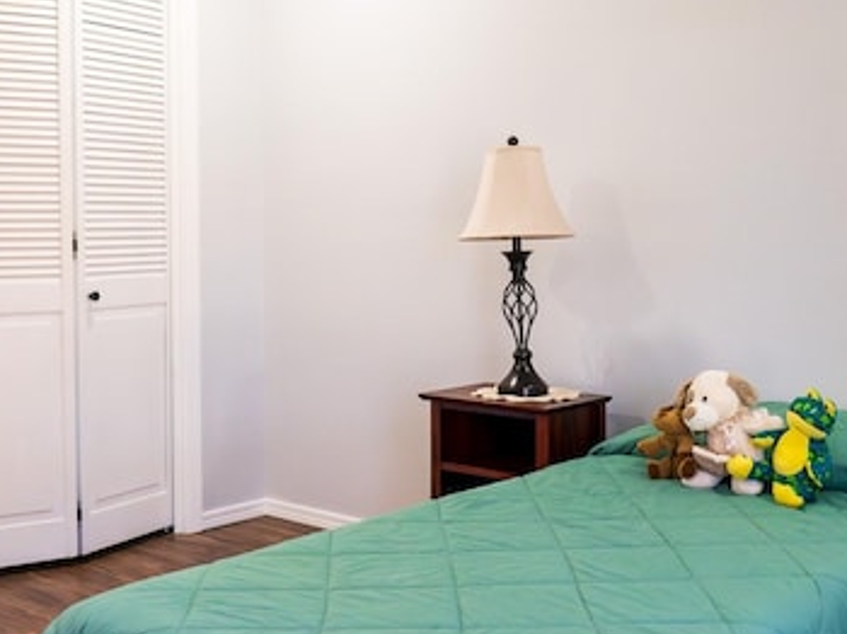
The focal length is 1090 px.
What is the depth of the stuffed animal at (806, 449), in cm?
251.4
